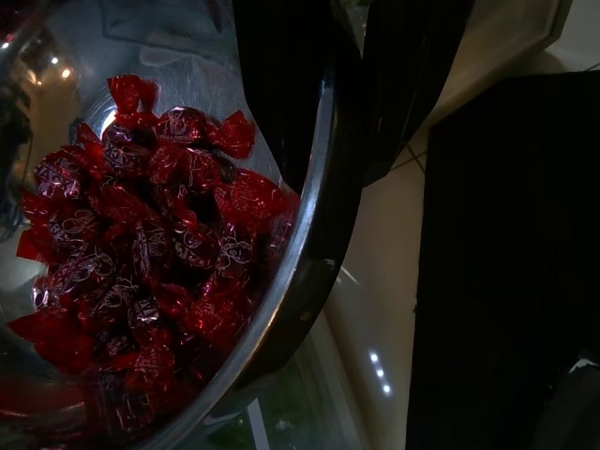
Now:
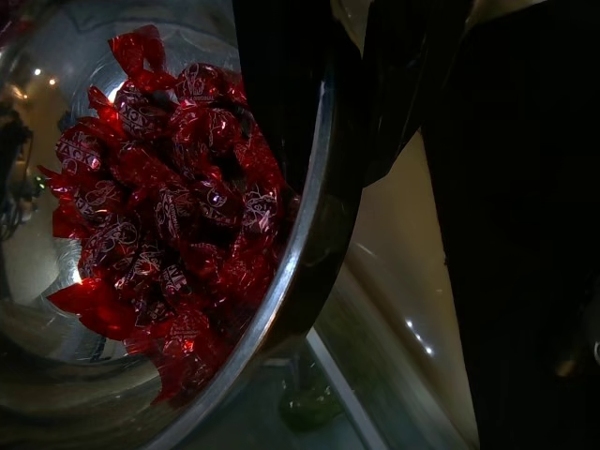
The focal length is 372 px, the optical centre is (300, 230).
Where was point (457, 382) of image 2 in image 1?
[400, 429]
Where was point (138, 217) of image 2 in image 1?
moved
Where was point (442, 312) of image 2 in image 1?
[401, 355]
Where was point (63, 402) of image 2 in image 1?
out of view
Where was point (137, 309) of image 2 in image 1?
moved
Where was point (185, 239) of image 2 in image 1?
moved
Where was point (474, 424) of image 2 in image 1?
out of view
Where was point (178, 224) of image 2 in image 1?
moved
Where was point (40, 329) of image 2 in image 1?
out of view
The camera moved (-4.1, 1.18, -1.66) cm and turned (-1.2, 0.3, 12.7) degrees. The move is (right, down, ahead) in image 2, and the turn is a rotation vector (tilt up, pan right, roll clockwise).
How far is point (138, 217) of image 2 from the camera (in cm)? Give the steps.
In image 1: it moved, so can't triangulate
Depth ≈ 15.0 cm
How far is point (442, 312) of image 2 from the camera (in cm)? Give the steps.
In image 1: (401, 355)
Lens distortion: small
With the camera's turn undone = (401, 355) rotated by (1.2, -0.3, -12.7) degrees = (422, 321)
Disparity in x = 422 − 442 = -20 px
Pixels from centre = 422 − 300 = 122 px
Depth = (focal length × move right − pixels from centre × move ahead) / disparity = (372 × (-4.1) − 122 × (-1.66)) / (-20) = (-1525.2 − (-202.52)) / (-20) = -1322.68 / (-20) = 66.1 cm
